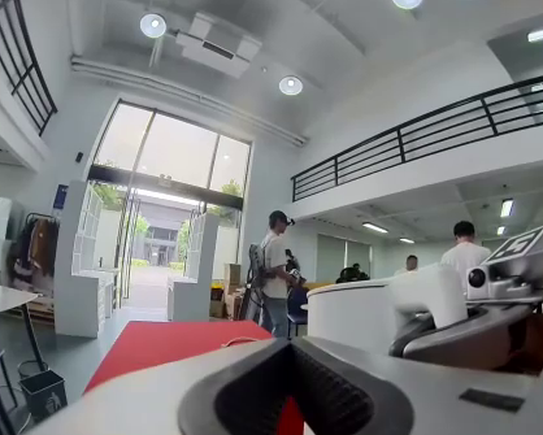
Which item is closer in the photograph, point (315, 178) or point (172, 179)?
point (172, 179)

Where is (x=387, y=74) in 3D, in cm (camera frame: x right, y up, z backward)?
(222.2, 288.9, -312.7)

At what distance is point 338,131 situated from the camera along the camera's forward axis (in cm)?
407.6

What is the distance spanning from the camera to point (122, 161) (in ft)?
10.646

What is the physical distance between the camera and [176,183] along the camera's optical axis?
3.698 meters

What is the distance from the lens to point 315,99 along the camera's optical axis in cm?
446.2

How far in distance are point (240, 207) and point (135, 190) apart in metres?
2.170

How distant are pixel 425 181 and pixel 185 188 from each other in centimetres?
405.4

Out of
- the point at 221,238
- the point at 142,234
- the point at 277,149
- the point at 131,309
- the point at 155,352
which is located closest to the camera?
the point at 155,352

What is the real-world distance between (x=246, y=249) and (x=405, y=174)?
3.197 metres

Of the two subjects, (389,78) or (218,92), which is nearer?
(389,78)

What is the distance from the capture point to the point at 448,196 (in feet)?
7.796

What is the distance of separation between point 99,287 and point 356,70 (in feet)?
18.143

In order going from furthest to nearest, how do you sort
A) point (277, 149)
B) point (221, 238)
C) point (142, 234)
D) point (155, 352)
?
1. point (277, 149)
2. point (221, 238)
3. point (142, 234)
4. point (155, 352)

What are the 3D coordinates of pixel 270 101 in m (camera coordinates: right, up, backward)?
(-0.031, 2.933, -4.683)

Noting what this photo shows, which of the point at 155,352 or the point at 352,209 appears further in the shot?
the point at 352,209

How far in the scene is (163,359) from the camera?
455 millimetres

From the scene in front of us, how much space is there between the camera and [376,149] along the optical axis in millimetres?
3208

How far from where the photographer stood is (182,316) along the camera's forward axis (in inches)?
90.18

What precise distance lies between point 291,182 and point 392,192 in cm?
278.7

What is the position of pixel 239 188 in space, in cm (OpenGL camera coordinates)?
(-72.6, 66.1, -447.8)

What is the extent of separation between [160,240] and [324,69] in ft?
15.675

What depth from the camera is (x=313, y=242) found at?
17.006 ft
